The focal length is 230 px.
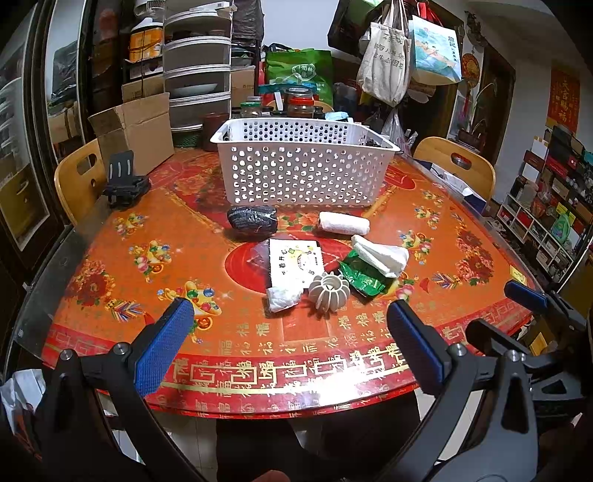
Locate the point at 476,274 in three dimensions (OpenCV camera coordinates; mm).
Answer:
(310, 68, 283)

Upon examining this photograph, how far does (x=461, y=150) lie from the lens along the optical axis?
2.275ft

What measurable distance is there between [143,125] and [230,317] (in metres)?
0.51

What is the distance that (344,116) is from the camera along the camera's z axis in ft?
2.50

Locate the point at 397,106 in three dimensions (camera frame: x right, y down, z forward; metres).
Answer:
(0.525, -0.624, 0.903)

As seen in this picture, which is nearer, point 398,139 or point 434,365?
point 434,365

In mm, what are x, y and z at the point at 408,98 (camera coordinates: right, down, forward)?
(637, -727, 950)

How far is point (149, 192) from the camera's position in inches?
16.88

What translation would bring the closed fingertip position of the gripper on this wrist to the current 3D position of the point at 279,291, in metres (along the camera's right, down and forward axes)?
(-0.011, 0.024, 0.098)

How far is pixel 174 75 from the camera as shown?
0.51 metres

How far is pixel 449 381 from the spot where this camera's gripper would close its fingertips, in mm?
98

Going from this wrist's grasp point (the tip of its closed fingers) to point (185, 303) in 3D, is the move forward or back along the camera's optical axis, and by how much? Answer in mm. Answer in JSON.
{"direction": "back", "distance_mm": 28}

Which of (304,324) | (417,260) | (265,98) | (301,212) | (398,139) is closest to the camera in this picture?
(304,324)

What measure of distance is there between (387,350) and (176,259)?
0.939 feet

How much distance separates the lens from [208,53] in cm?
51.1

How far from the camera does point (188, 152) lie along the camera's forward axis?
625 millimetres

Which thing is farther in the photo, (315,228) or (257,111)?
(257,111)

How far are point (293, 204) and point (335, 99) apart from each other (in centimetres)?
111.9

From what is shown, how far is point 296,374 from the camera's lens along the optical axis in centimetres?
18.3

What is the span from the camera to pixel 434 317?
0.23m

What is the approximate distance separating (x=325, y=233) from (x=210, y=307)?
0.20 m

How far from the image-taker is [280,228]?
35.3 centimetres

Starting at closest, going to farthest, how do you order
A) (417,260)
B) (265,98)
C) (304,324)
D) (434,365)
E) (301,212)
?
(434,365) → (304,324) → (417,260) → (301,212) → (265,98)

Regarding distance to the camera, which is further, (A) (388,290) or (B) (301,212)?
(B) (301,212)

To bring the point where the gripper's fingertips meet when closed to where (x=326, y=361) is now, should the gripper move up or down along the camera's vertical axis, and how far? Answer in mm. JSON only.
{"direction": "down", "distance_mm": 88}

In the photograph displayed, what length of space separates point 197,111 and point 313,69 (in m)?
0.77

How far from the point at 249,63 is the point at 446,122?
1.95 m
